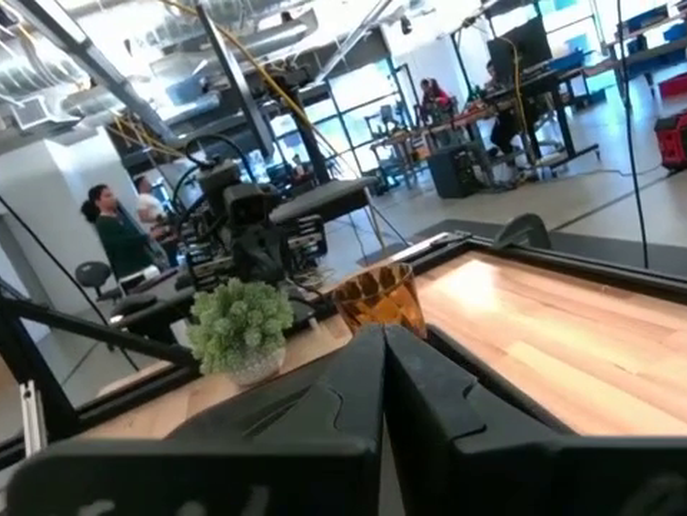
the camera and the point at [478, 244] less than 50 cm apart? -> No
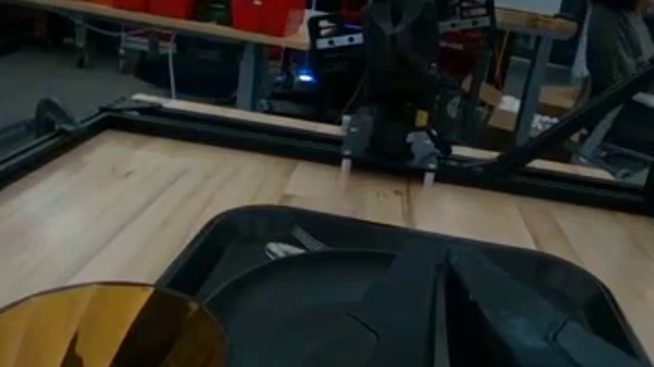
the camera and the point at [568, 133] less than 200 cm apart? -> Yes
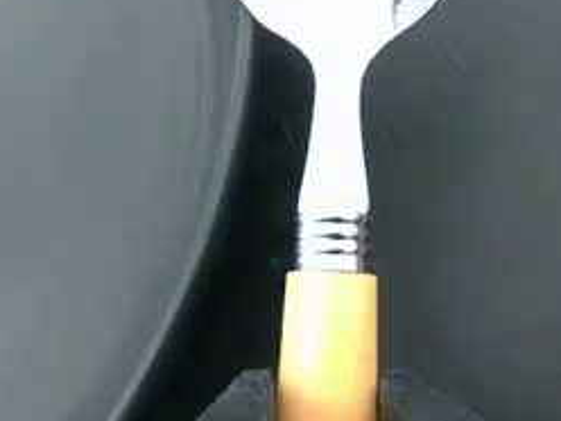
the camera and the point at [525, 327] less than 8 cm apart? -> No
